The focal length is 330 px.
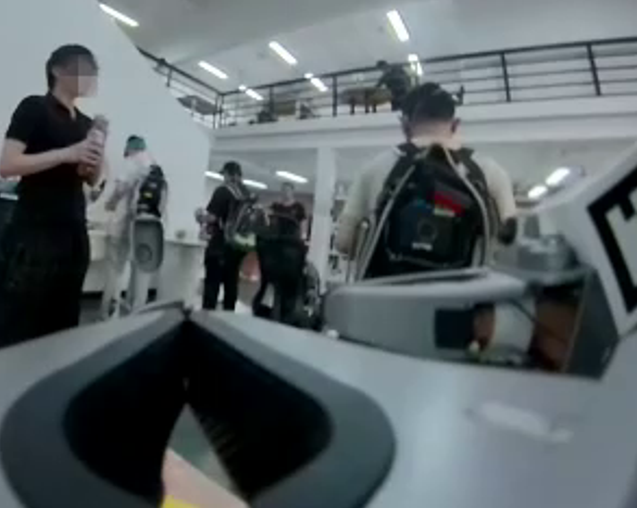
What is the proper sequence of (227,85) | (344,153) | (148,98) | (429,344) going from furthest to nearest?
1. (227,85)
2. (344,153)
3. (148,98)
4. (429,344)

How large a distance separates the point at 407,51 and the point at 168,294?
25.731ft

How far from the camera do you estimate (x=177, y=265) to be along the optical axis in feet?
10.650

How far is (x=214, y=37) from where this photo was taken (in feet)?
21.976

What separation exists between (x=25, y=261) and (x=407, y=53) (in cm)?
899.6

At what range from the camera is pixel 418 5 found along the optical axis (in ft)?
18.743

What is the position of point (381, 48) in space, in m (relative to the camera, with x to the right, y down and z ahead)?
(1.906, -4.854, 7.456)

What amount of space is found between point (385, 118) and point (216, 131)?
326.0 cm

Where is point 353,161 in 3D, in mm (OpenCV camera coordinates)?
(639, -1524, 5670)

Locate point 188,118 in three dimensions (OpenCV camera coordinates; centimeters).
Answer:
(-152.8, -164.2, 354.7)

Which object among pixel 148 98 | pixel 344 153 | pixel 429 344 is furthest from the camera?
pixel 344 153

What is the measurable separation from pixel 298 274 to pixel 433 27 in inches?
271.84

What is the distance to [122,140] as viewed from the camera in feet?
8.890

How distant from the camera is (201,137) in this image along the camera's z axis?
3.832 meters

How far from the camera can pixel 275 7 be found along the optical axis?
5.709 metres

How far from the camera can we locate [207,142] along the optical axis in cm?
397.2

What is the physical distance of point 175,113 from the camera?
331.8 cm

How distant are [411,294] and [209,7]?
25.715ft

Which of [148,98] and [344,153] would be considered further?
[344,153]

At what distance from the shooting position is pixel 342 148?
5.219 meters

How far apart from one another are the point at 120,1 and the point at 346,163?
6.243 meters

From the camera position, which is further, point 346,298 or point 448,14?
point 448,14

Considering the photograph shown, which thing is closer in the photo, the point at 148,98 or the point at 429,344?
the point at 429,344
